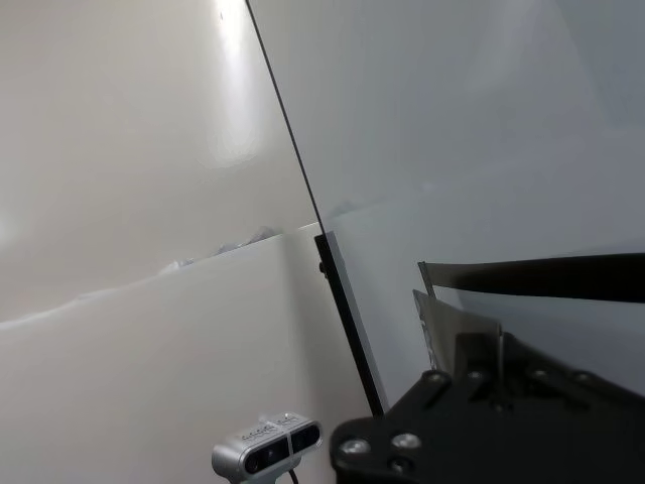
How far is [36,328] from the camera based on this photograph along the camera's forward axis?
1.090 meters

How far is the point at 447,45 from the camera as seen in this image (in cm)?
28.9

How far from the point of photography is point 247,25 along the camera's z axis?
4.300ft

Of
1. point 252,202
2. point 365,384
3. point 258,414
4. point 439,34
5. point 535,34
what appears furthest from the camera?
point 252,202

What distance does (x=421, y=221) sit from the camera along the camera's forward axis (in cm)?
41.0

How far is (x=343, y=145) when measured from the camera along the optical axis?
59.3 cm

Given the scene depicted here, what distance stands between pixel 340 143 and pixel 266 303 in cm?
52.4

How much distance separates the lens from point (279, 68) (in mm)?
854

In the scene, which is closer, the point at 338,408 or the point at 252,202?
the point at 338,408

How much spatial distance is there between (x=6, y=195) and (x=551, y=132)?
50.64 inches

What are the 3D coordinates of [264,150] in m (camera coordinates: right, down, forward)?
(-0.138, -0.205, 1.255)

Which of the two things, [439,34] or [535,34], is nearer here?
[535,34]

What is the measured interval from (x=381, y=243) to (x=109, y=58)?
990 mm

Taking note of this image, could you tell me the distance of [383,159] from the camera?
1.517 feet

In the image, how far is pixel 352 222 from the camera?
2.256 ft

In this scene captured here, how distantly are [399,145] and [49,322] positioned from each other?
0.896 m

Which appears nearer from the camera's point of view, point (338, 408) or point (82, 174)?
point (338, 408)

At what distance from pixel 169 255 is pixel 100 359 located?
24.5cm

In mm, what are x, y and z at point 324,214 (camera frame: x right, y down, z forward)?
(-11, -51, 869)

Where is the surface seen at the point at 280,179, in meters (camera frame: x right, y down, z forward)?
(-0.103, -0.143, 1.241)

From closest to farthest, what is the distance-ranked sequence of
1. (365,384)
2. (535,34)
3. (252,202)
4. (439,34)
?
(535,34) → (439,34) → (365,384) → (252,202)

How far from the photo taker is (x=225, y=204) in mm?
1238

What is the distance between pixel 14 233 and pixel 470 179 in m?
1.184
